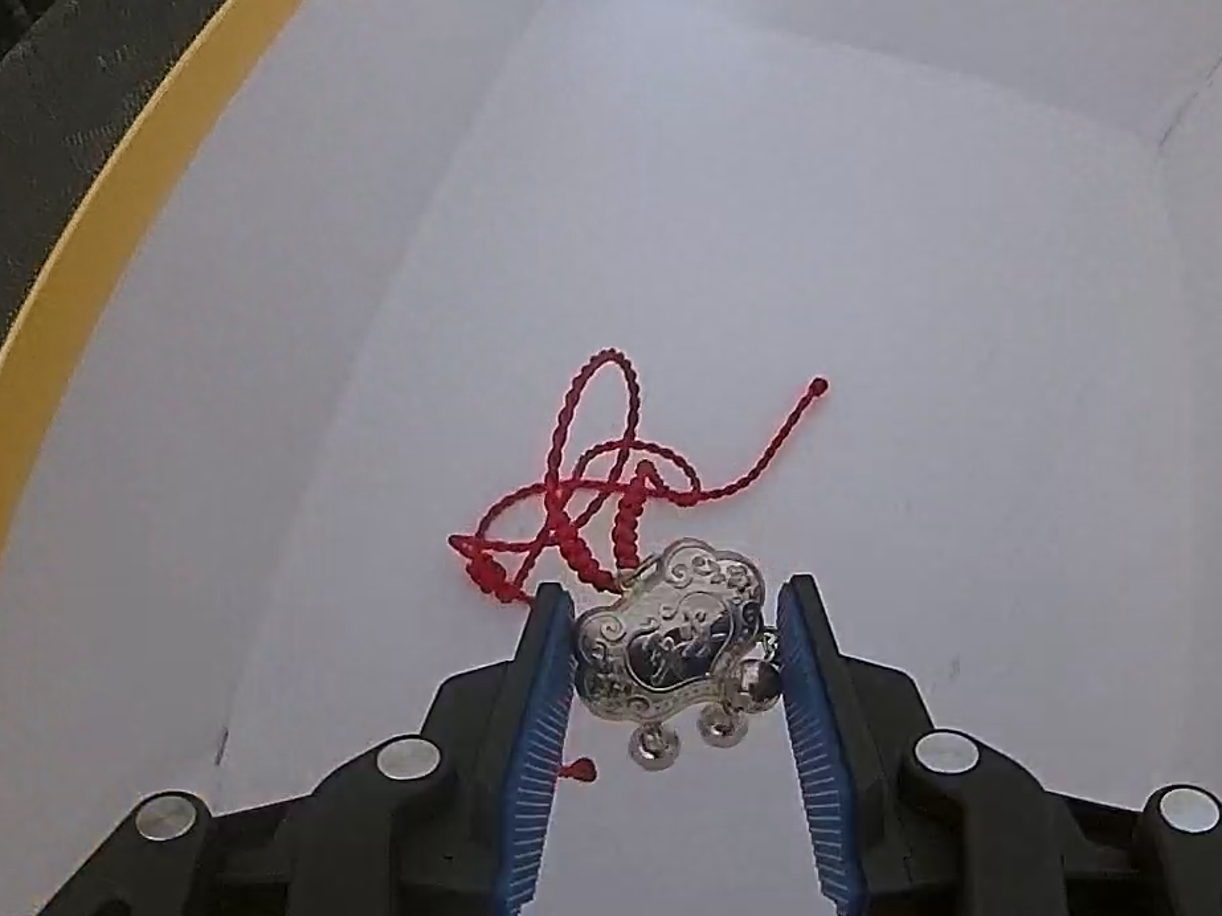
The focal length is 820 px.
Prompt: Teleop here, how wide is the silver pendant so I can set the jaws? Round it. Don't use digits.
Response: three centimetres

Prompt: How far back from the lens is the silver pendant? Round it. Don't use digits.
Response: twelve centimetres

